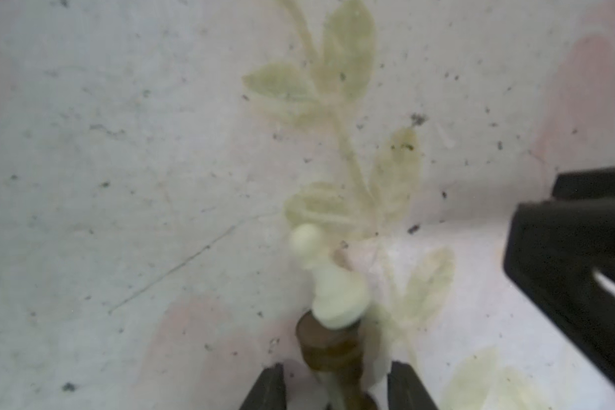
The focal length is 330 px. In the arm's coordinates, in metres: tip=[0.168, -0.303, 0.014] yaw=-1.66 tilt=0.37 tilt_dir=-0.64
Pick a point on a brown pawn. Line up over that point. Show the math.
Brown pawn: at (332, 350)
Going straight down, the gripper lands at: (338, 386)
Error right in the picture ≈ -0.003 m
Error up in the picture ≈ 0.015 m
Picture right, in the arm's axes = (cos(yaw), sin(yaw)) = (cos(-1.66), sin(-1.66)) = (-0.089, -0.996)
Picture up, in the arm's axes = (-sin(yaw), cos(yaw)) = (0.996, -0.089)
Move = error right × picture right + error up × picture up = -0.003 × (-0.089, -0.996) + 0.015 × (0.996, -0.089) = (0.015, 0.002) m
New position = tip + move = (0.168, -0.303) + (0.015, 0.002) = (0.183, -0.301) m
Distance to move = √(0.015² + 0.002²) = 0.015 m
Lined up before the move (within 0.02 m)? 0.015 < 0.02, so yes
